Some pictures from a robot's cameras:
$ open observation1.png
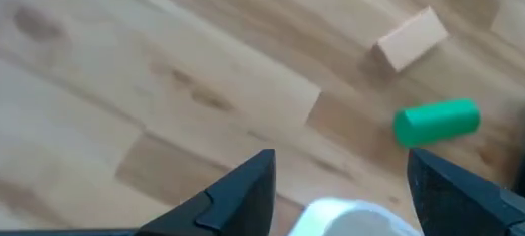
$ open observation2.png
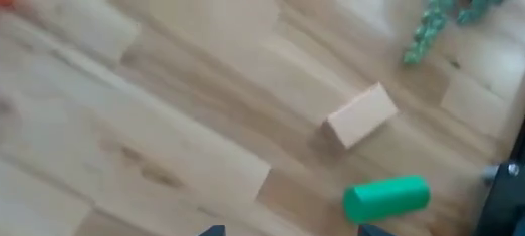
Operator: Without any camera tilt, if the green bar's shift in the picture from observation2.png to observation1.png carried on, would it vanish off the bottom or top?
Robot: top
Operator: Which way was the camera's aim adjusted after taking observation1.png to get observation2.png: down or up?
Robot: up
